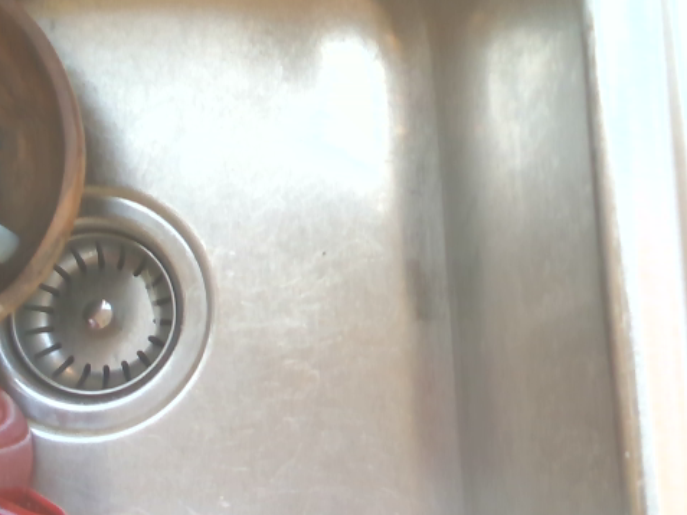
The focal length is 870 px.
**Question:** The round metal strainer at (100, 317) — depth? A rough figure will do. Spell it out.
**Answer:** forty-two centimetres

**Question:** The spot at pixel (408, 84) — depth? A rough figure will do. Spell it out.
**Answer:** forty-three centimetres

**Question:** The spot at pixel (267, 131) — depth? A rough figure will do. Spell it out.
**Answer:** forty-two centimetres

**Question:** The spot at pixel (399, 156) — depth? A rough figure will do. Spell it out.
**Answer:** forty-two centimetres

**Question:** The spot at pixel (78, 373) — depth? A rough figure will do. Spell it out.
**Answer:** forty-one centimetres

